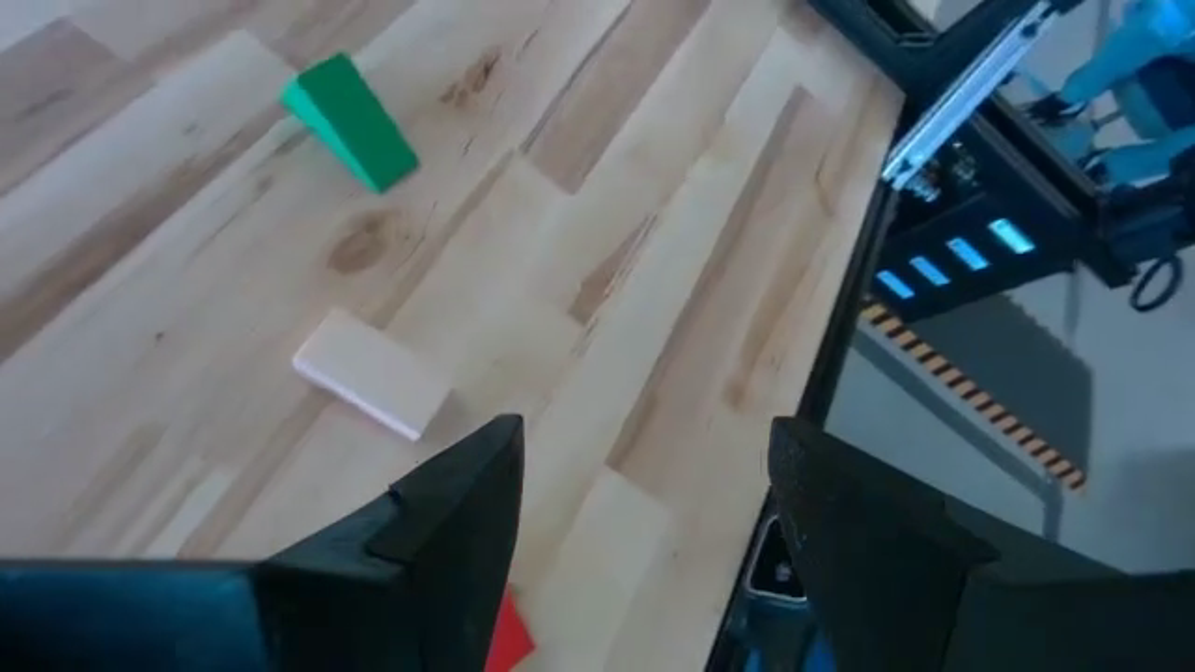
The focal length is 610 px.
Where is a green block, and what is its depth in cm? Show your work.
Location: (329, 99)
Edges: (327, 144), (380, 105)
Span in pixels = √((380 − 327)² + (144 − 105)²) = 66 px
Actual span ≈ 3.2 cm
Depth = focal length × actual span / span in pixels = 610 × 3.2 / 66 = 29.6 cm
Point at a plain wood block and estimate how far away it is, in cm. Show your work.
Location: (350, 361)
Edges: (312, 336), (437, 411)
Span in pixels = √((437 − 312)² + (411 − 336)²) = 146 px
Actual span ≈ 6.0 cm
Depth = focal length × actual span / span in pixels = 610 × 6.0 / 146 = 25.1 cm
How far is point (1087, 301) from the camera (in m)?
2.334
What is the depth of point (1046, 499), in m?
1.904
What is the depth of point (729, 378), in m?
0.354
